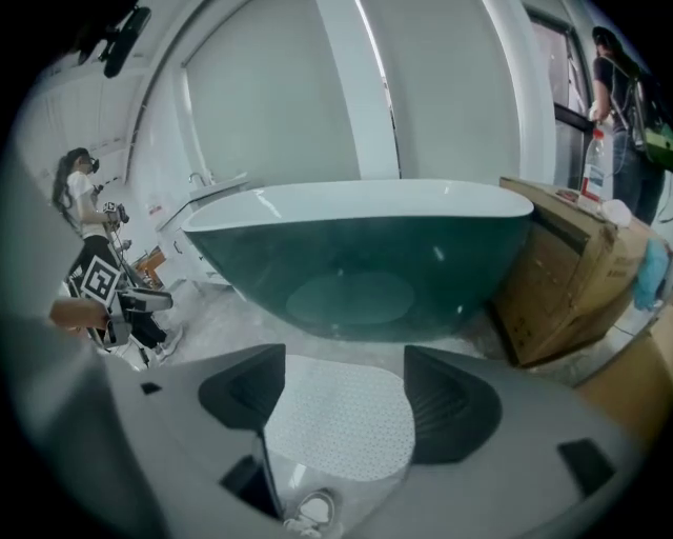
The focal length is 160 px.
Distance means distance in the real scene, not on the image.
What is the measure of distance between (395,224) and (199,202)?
1.056 meters

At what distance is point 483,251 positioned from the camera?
24.5 centimetres

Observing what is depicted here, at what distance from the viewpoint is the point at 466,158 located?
66.7 cm

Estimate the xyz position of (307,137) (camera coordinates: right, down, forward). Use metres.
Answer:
(-0.224, -0.872, 0.857)

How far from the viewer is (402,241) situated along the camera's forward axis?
0.270 m

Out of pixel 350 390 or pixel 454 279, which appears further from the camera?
pixel 350 390

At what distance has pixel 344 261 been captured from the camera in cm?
32.9

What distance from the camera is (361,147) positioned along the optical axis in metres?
0.706

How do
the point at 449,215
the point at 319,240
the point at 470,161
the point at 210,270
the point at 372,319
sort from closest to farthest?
the point at 449,215 < the point at 319,240 < the point at 372,319 < the point at 470,161 < the point at 210,270

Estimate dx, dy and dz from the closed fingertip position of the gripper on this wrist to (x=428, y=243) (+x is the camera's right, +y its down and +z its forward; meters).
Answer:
(0.162, -0.099, 0.155)

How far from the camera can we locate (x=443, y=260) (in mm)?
278

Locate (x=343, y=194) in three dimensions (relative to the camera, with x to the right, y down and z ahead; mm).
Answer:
(10, -409, 813)

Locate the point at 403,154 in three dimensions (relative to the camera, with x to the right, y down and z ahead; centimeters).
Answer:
(36.5, -68.4, 78.4)

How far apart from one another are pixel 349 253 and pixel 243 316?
96.2 cm

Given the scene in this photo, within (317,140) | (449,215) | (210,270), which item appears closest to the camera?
(449,215)

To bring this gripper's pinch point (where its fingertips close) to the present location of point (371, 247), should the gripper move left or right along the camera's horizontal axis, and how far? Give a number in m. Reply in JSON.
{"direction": "right", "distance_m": 0.064}

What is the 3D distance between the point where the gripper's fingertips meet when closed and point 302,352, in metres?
0.654

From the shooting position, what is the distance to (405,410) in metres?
0.387

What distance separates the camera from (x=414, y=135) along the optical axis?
27.49 inches

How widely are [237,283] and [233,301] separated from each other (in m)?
0.782

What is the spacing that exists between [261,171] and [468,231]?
1425 mm

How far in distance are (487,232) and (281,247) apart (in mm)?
410

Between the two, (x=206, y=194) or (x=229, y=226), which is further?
(x=206, y=194)

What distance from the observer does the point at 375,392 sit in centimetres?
45.7

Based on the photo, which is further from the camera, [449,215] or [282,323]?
[282,323]

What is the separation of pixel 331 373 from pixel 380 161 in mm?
1004

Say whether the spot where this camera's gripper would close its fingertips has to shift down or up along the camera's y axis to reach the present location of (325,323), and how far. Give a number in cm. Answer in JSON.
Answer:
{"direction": "down", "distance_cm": 14.4}
